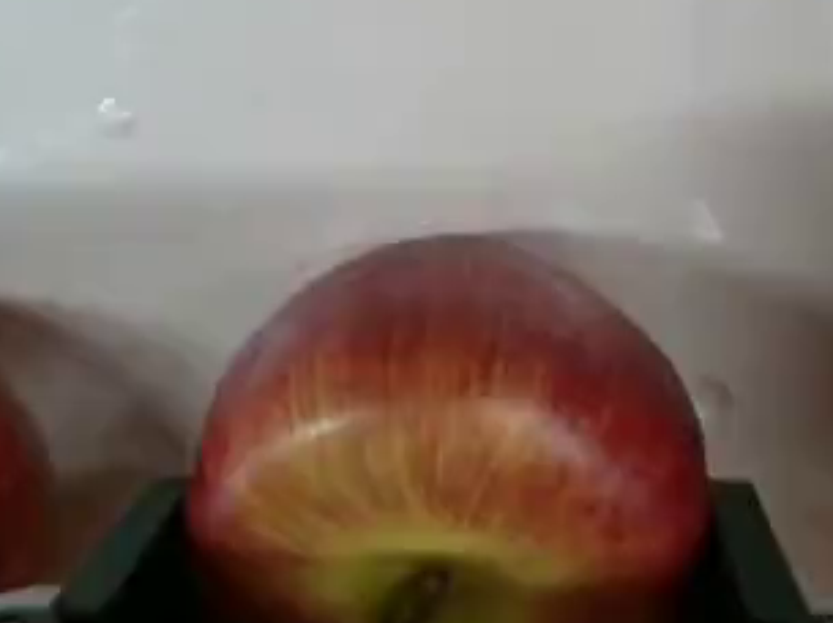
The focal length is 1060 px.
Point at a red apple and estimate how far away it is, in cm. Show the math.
Pixel: (449, 495)
Edge pixels: (189, 524), (706, 524)
Apparent size = 706 - 189 = 517 px
True size ≈ 6.3 cm
Distance from the camera = focal length × true size / apparent size = 1060 × 6.3 / 517 = 12.9 cm
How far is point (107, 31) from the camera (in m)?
0.184
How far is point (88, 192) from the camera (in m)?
0.188
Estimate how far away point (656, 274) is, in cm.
19.0
